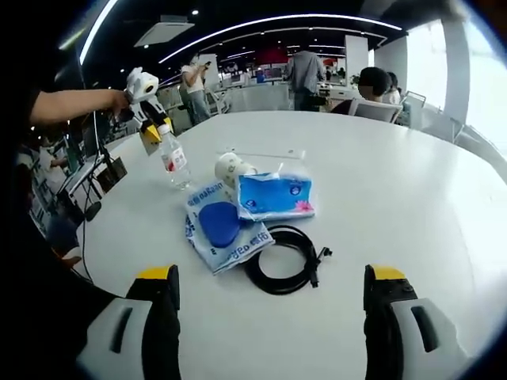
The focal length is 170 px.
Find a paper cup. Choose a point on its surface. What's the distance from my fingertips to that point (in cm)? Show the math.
Where the fingertips would meet: pixel (279, 260), depth ≈ 12.8 cm
Paper cup: pixel (230, 168), depth ≈ 37.7 cm
Ahead = object depth - fingertip depth = 37.7 - 12.8 = 24.9 cm
Right of the fingertips ≈ -9.3 cm
Down from the fingertips ≈ -11.0 cm
Straight-line distance = √(ahead² + right² + down²) = √(24.9² + (-9.3)² + (-11.0)²) = 28.8 cm
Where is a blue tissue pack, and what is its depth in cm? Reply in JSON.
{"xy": [273, 195], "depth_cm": 31.2}
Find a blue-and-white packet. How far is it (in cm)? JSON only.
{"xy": [243, 247], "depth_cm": 25.6}
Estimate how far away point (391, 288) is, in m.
0.073
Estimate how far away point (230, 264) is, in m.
0.230
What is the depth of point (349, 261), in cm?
23.9
